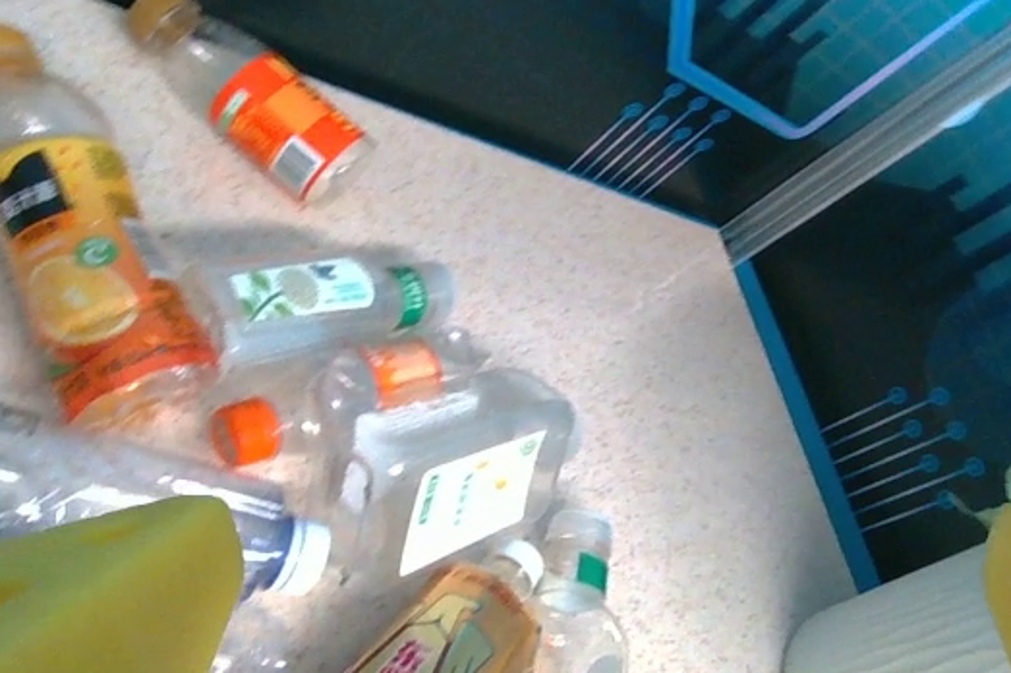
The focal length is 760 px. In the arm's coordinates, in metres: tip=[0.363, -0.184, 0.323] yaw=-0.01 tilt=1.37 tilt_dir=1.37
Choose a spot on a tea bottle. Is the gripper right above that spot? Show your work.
Tea bottle: pixel (416, 660)
Spot straight below the gripper: below the image
Gap right in the image ≈ 0.115 m
Gap up in the image ≈ 0.073 m
Image right, in the arm's axes = (cos(yaw), sin(yaw)) = (cos(-0.01), sin(-0.01)) = (1.000, -0.010)
Image up, in the arm's axes = (-sin(yaw), cos(yaw)) = (0.010, 1.000)
Move = gap right × image right + gap up × image up = 0.115 × (1.000, -0.010) + 0.073 × (0.010, 1.000) = (0.116, 0.072) m
Target = tip + move = (0.363, -0.184) + (0.116, 0.072) = (0.479, -0.112) m
Length of the move = √(0.116² + 0.072²) = 0.137 m
Lined up (within 0.02 m)? 0.137 ≥ 0.02, so no
